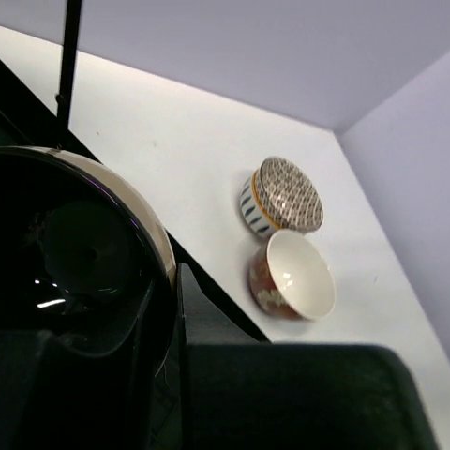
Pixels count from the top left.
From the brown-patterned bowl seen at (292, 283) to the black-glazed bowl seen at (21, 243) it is 39.5 cm.
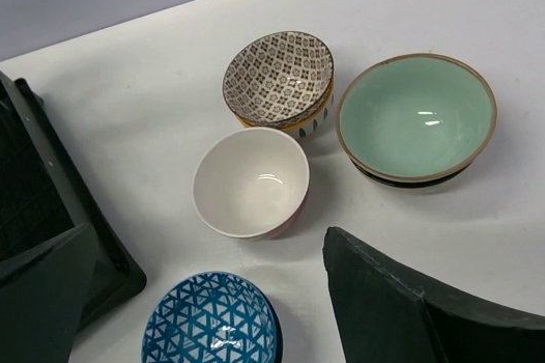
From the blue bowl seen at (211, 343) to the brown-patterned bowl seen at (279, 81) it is 29.3 cm.
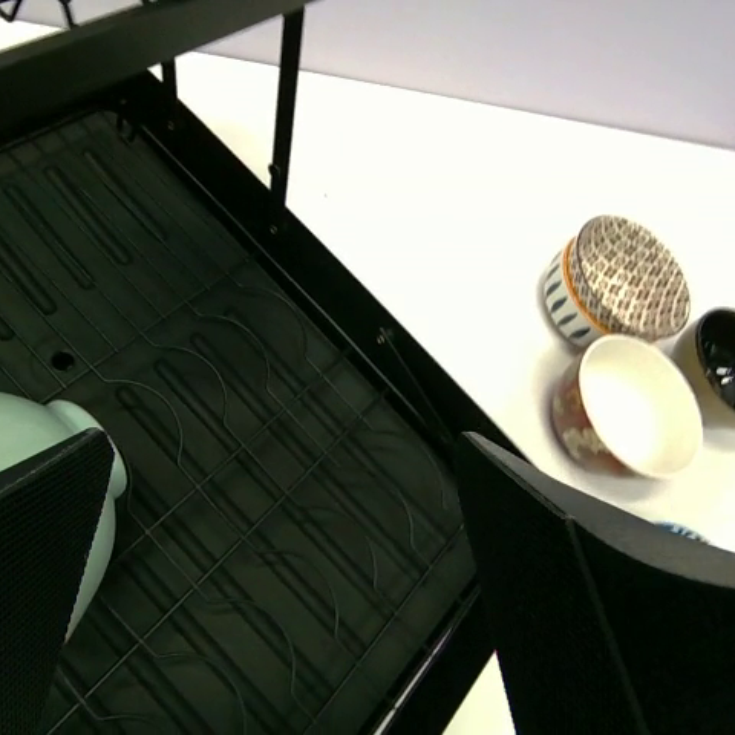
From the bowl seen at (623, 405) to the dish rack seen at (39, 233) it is 47.3 cm.
